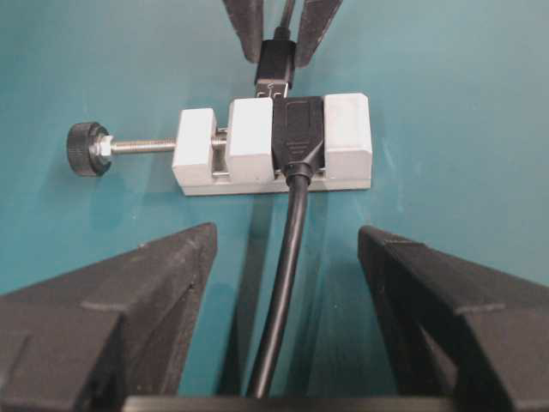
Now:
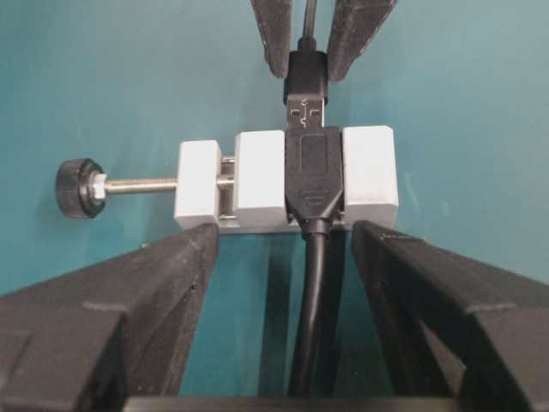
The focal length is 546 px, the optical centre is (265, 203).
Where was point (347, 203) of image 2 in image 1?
[327, 154]
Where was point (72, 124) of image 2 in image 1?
[81, 100]
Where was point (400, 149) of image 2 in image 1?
[377, 118]
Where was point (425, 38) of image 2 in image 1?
[402, 24]
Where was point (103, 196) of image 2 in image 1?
[109, 155]
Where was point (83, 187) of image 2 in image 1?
[92, 147]
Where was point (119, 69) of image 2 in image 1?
[124, 53]
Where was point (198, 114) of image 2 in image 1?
[196, 90]
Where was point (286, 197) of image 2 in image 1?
[273, 150]
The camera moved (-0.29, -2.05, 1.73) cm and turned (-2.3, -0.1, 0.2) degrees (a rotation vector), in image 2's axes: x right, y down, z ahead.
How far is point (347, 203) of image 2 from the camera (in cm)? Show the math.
In image 1: (327, 154)
Lens distortion: small
With the camera's turn undone = (327, 154) rotated by (2.3, 0.1, -0.2) degrees = (328, 132)
Parallax in y = 132 − 203 = -71 px
Pixels from centre = 132 − 203 = -71 px
Depth = (focal length × move down − pixels from centre × move ahead) / parallax = (546 × (-2.05) − (-71) × 1.73) / (-71) = (-1119.3 − (-122.83)) / (-71) = -996.47 / (-71) = 14.0 cm
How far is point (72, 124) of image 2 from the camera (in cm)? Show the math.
In image 1: (81, 100)
Lens distortion: small
With the camera's turn undone = (81, 100) rotated by (2.3, 0.1, -0.2) degrees = (80, 78)
Parallax in y = 78 − 124 = -46 px
Pixels from centre = 78 − 203 = -125 px
Depth = (focal length × move down − pixels from centre × move ahead) / parallax = (546 × (-2.05) − (-125) × 1.73) / (-46) = (-1119.3 − (-216.25)) / (-46) = -903.05 / (-46) = 19.6 cm
